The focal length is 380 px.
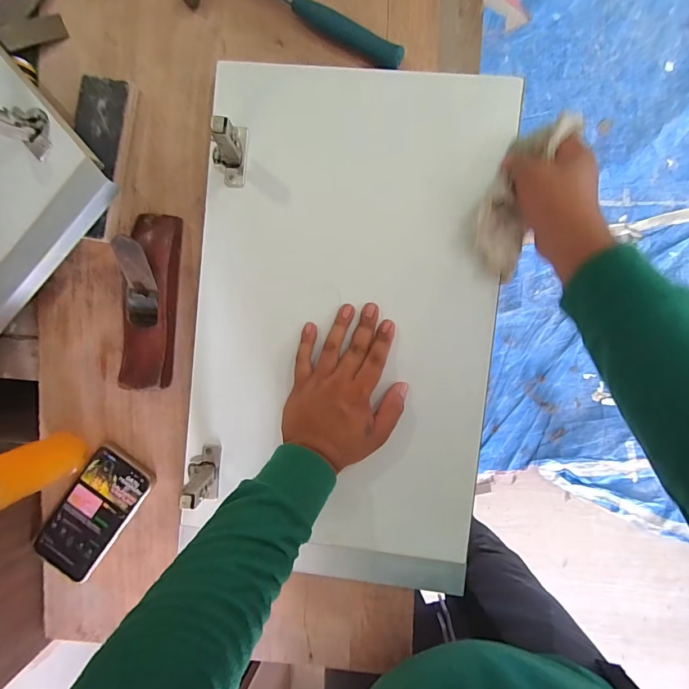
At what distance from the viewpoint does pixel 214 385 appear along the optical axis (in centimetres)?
42.1

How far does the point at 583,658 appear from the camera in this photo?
423 millimetres

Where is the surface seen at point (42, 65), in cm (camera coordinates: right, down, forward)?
(-34.9, -32.2, 44.5)

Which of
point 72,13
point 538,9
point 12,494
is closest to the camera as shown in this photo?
point 12,494

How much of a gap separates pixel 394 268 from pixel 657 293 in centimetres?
22.5

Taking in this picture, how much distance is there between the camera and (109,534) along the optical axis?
0.45 metres

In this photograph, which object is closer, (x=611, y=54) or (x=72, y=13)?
(x=72, y=13)

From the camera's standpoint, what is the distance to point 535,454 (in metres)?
1.13

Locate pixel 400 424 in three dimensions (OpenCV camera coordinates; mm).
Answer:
(60, 84, 407)

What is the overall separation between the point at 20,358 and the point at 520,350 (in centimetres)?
109.8

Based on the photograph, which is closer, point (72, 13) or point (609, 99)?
point (72, 13)

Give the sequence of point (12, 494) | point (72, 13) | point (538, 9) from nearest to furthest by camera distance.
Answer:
point (12, 494) < point (72, 13) < point (538, 9)

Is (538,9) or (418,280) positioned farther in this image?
(538,9)

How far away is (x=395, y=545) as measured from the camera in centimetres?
41.9

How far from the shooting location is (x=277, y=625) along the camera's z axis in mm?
451

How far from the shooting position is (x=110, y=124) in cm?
42.4

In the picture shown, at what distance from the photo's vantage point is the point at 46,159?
15.15 inches

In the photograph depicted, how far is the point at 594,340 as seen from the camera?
0.31 m

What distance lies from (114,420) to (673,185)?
146.4cm

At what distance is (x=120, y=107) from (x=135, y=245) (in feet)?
0.59

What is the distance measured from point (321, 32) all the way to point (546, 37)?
1.06 m

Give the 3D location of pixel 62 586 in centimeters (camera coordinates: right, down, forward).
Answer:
(-34.3, 29.5, 46.8)

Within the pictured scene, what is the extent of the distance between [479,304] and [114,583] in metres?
0.54
